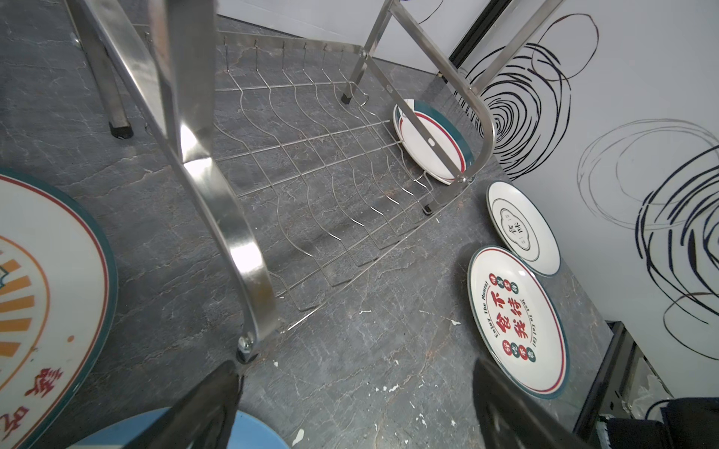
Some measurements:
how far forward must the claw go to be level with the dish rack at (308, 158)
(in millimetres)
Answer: 280 mm
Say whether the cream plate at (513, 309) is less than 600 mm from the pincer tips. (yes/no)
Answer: Yes
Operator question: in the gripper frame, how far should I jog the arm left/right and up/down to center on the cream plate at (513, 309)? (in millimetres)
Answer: Right: 245 mm; down: 193 mm
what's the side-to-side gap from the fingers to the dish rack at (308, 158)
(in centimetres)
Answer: Left: 6 cm
